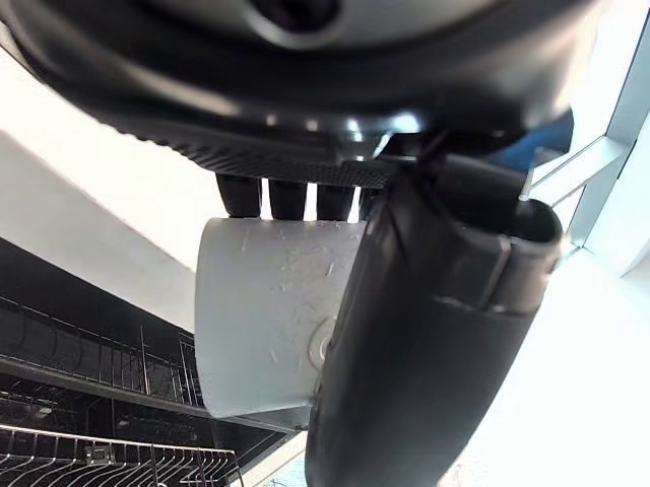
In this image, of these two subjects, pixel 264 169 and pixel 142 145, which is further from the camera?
pixel 142 145

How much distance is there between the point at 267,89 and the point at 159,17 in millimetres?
16

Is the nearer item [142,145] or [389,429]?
[389,429]

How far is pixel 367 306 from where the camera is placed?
0.06m

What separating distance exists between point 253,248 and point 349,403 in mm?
58

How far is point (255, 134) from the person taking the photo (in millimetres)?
55

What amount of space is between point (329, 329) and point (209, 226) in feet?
0.17

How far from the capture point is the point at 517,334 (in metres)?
0.05

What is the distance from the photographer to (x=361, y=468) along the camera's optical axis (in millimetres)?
71

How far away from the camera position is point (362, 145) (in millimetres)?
57

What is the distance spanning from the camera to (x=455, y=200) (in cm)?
5.3

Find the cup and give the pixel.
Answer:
(263, 304)

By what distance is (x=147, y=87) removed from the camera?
0.155ft

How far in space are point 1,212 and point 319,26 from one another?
5.20 inches

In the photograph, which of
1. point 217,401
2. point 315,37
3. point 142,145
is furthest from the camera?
point 142,145

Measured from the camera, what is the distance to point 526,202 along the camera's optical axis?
5.6cm

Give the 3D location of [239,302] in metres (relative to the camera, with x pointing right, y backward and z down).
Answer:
(-0.032, -0.097, 0.015)

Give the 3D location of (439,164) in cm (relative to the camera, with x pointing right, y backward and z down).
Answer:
(1.7, -5.2, -1.5)
